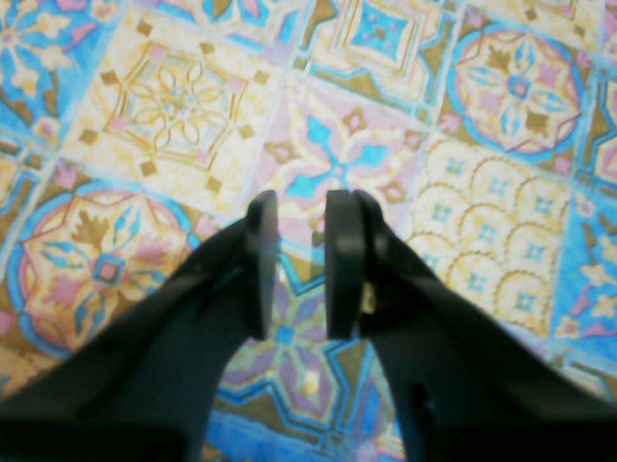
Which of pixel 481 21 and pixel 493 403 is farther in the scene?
pixel 481 21

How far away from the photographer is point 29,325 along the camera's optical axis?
157 mm

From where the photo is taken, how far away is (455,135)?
196 millimetres

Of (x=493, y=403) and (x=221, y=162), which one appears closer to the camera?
(x=493, y=403)

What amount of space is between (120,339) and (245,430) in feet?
0.402

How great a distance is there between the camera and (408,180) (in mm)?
188

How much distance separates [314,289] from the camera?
0.173m

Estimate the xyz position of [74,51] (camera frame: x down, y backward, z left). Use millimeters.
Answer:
(-92, -181, 121)

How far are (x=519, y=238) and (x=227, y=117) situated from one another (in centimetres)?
17.0

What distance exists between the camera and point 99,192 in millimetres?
170

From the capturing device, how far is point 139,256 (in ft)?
0.548

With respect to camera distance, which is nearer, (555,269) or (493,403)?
(493,403)

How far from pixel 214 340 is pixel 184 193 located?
0.354ft

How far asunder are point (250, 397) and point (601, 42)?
296mm

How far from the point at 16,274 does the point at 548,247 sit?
0.879ft

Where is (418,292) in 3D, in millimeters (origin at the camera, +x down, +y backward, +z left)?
(13, -74, -24)

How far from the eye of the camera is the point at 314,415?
164 millimetres

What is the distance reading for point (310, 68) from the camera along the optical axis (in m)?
0.194

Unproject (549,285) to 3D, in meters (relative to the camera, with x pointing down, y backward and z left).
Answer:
(0.029, -0.186, -0.130)

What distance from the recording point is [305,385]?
16.6 cm

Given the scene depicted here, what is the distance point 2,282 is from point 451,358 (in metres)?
0.191
